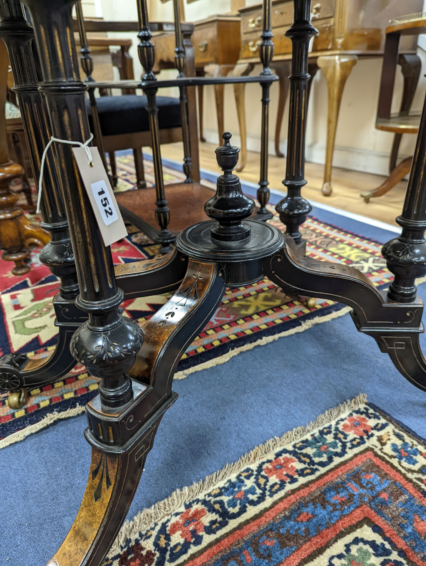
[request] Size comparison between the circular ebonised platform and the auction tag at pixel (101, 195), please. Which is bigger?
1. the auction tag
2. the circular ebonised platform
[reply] 2.
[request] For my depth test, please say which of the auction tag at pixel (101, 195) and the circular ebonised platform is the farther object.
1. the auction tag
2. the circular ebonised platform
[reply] 2.
